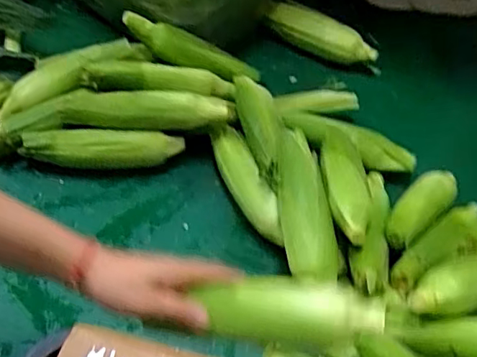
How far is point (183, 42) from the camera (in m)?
0.82
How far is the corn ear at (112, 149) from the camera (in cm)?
75.4
